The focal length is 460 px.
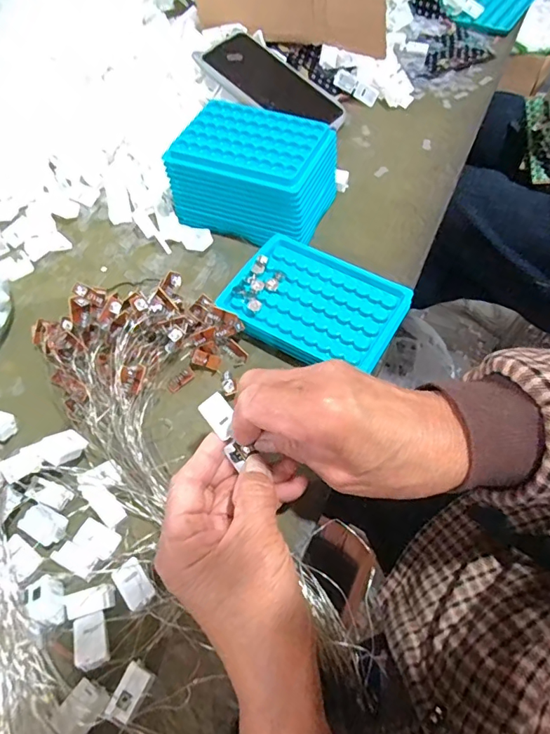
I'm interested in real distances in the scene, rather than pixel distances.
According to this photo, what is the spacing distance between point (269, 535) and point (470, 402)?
0.130 m

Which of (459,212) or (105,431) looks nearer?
(105,431)

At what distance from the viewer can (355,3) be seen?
18.78 inches

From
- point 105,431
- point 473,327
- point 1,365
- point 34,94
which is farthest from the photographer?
point 473,327

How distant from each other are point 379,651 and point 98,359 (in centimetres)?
33.0

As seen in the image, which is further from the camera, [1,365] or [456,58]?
[456,58]

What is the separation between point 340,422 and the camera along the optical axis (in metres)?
0.227

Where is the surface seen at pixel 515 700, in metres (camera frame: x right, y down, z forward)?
(0.138, 0.192, 0.267)

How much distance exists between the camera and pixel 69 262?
1.424 feet

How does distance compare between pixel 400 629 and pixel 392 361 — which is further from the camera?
pixel 392 361

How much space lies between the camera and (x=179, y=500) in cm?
25.9

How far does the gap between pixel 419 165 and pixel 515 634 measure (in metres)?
0.429

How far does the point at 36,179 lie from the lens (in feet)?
1.581

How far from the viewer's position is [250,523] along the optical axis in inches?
9.66

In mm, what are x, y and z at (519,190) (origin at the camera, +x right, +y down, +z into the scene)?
(322, -232, 612)

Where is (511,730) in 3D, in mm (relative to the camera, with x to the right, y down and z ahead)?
(131, 202, 259)

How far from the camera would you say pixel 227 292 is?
1.248ft

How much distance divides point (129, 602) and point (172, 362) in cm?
17.1

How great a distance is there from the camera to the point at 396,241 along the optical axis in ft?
1.427

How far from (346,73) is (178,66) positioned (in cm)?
19.8

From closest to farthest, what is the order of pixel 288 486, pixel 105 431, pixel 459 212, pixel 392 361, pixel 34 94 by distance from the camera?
pixel 288 486
pixel 105 431
pixel 34 94
pixel 459 212
pixel 392 361

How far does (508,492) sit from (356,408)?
11.3 centimetres

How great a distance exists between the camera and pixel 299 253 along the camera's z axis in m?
0.404
